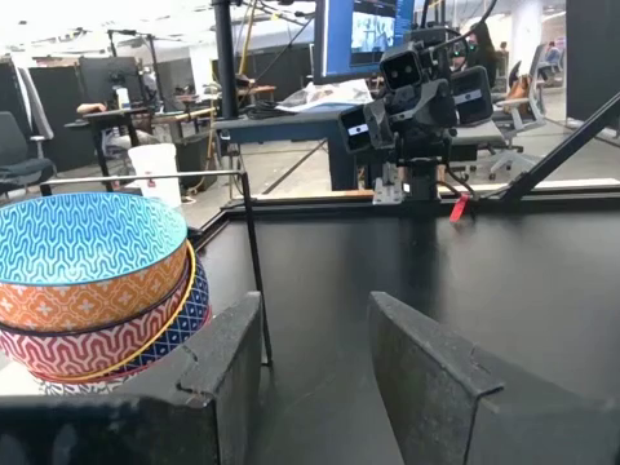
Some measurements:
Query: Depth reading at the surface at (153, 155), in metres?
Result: Approx. 4.05 m
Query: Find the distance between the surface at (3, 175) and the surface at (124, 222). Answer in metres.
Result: Approx. 5.30 m
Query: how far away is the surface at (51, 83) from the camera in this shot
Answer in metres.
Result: Approx. 4.73 m
